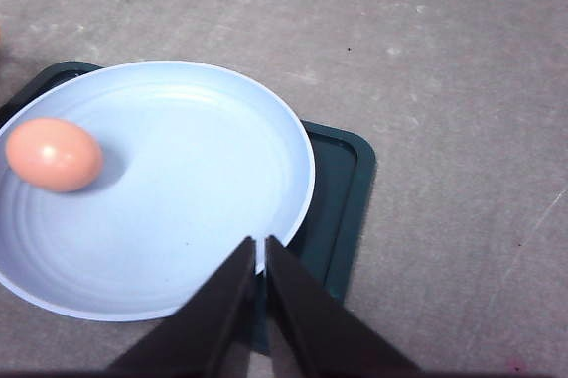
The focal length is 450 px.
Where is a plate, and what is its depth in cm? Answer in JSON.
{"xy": [191, 192], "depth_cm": 28.5}
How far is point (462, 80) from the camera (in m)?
0.38
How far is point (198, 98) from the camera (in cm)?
33.7
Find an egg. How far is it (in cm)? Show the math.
Pixel: (54, 155)
Edges: (45, 188), (62, 120)
Size in pixels = sqrt((62 - 45)^2 + (188 - 120)^2) = 70 px
Physical size ≈ 4.2 cm
Depth = focal length * physical size / size in pixels = 450 * 4.2 / 70 = 27.0 cm
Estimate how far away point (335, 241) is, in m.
0.27
